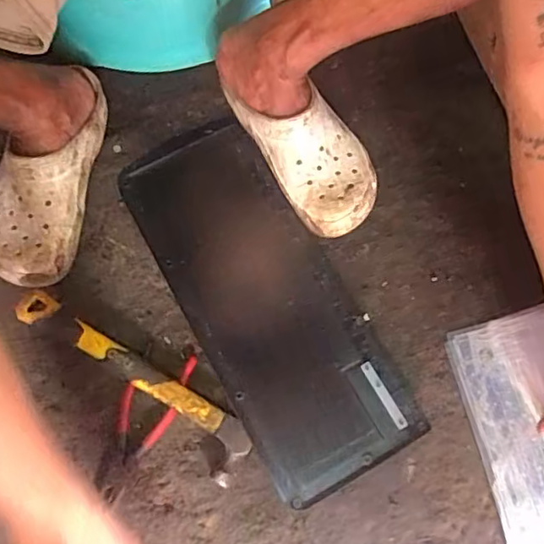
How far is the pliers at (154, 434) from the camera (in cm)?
59.1
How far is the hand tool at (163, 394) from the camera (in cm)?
58.1
